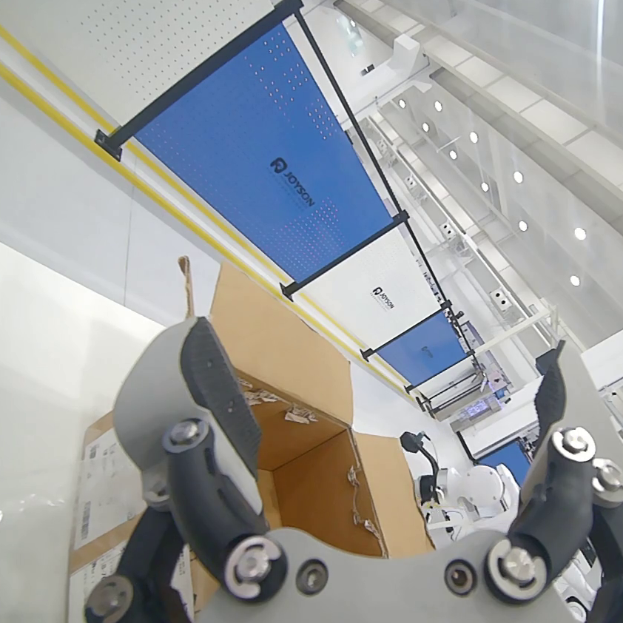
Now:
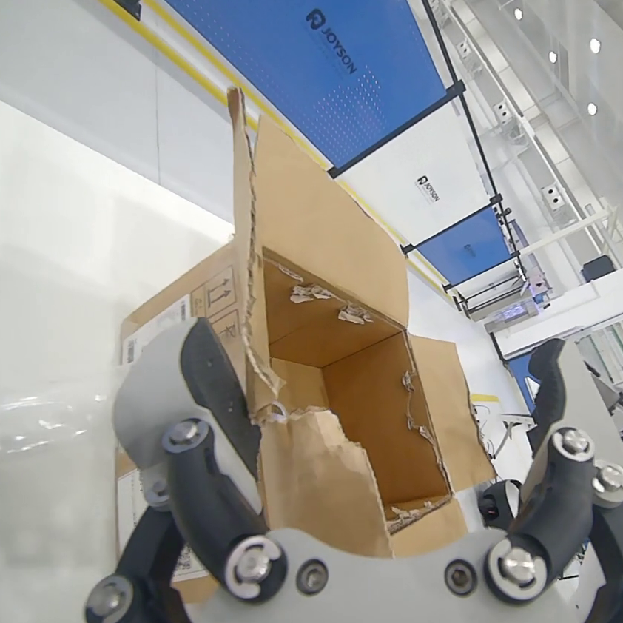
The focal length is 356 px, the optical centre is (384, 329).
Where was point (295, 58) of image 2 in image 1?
[262, 195]
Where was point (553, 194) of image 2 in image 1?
[500, 297]
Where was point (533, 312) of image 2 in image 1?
[496, 408]
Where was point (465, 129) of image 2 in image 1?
[412, 247]
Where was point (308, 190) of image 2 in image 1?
[257, 313]
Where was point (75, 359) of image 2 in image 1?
[40, 463]
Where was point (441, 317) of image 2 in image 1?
[404, 417]
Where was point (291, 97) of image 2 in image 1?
[257, 225]
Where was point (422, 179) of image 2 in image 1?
[377, 290]
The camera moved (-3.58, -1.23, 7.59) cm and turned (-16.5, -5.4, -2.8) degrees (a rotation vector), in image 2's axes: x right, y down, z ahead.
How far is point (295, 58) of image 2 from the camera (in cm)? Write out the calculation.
Match in image 1: (262, 195)
Lens distortion: too large to triangulate
Estimated depth ≈ 182.6 cm
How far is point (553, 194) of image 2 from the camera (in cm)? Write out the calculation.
Match in image 1: (500, 297)
Lens distortion: small
Corrected for the turn = (500, 297) rotated by (16.5, 5.4, 2.8) degrees = (553, 192)
Disparity in y = 192 - 194 = -2 px, too small to triangulate
Estimated depth ≈ 601.1 cm
